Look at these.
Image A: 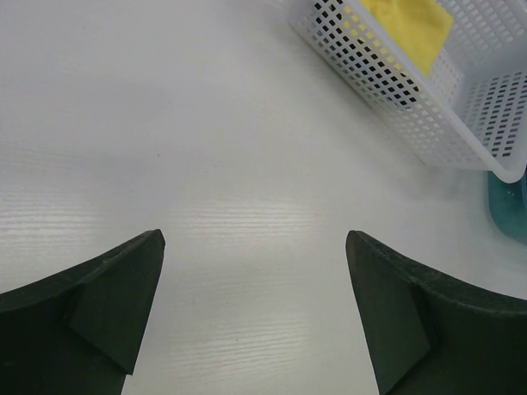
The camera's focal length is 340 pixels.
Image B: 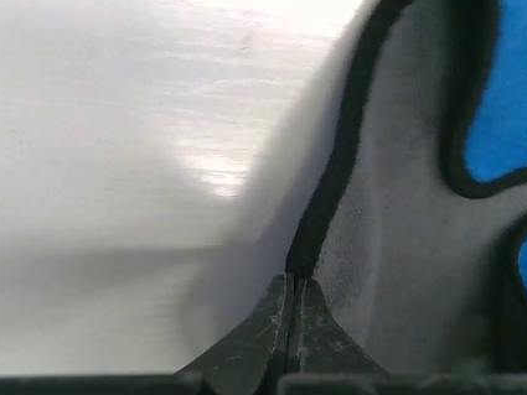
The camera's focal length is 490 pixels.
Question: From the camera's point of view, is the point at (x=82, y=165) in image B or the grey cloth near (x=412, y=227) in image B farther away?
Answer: the grey cloth near (x=412, y=227) in image B

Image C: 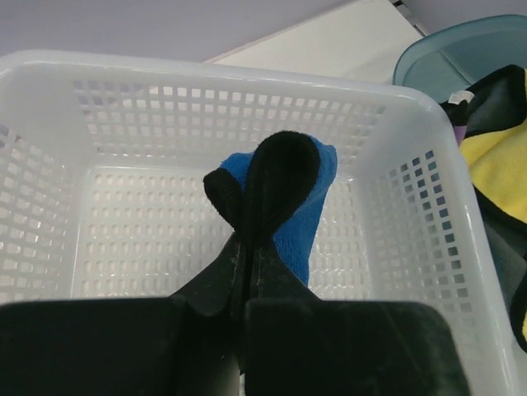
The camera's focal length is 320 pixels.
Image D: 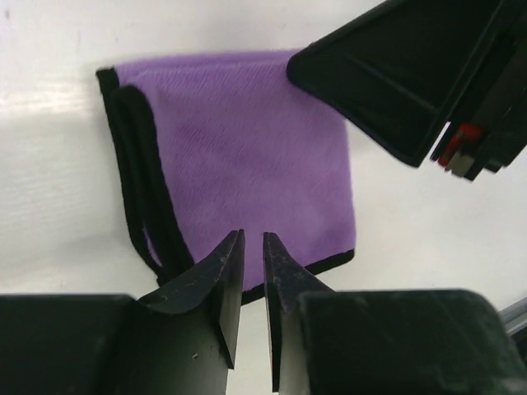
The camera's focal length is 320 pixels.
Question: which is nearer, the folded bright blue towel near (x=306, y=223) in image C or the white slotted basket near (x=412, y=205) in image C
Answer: the folded bright blue towel

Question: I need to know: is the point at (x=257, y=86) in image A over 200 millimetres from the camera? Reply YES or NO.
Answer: YES

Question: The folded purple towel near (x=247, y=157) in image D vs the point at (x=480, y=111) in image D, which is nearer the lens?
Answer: the point at (x=480, y=111) in image D

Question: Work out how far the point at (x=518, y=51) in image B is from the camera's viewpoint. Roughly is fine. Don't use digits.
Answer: one hundred eighty-five millimetres

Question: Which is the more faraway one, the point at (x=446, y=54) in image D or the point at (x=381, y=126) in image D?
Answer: the point at (x=381, y=126) in image D

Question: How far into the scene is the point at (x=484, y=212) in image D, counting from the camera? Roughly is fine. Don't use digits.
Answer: three hundred twenty-seven millimetres

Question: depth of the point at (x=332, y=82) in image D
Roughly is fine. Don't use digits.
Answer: one hundred forty-three millimetres

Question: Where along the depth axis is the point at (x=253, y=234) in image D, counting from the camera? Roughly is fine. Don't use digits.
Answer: two hundred six millimetres

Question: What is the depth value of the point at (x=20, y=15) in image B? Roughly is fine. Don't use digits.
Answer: one hundred twenty-four millimetres

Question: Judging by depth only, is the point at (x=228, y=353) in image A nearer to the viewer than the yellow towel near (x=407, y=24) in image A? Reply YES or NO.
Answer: YES

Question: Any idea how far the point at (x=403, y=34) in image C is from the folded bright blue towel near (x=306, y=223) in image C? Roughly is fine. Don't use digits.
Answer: four hundred seventeen millimetres

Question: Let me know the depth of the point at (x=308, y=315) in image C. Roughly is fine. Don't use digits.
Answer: thirty-three millimetres

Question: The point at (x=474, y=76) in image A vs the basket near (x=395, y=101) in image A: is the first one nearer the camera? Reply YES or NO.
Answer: NO

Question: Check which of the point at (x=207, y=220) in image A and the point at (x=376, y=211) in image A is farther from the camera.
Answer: the point at (x=376, y=211) in image A

